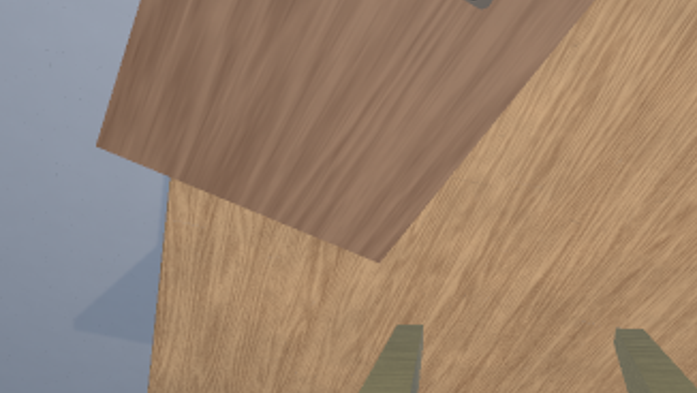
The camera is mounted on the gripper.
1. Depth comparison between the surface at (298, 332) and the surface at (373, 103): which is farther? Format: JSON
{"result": "surface at (298, 332)"}
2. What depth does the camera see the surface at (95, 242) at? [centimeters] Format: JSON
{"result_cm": 144.1}
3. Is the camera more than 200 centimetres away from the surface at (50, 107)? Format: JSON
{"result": false}
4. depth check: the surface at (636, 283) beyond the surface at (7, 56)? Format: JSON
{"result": false}
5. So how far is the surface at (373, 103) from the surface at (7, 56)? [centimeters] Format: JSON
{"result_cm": 102.3}
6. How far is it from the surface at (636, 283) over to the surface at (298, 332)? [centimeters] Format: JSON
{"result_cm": 31.4}
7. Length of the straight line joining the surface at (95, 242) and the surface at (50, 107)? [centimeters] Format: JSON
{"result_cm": 37.4}
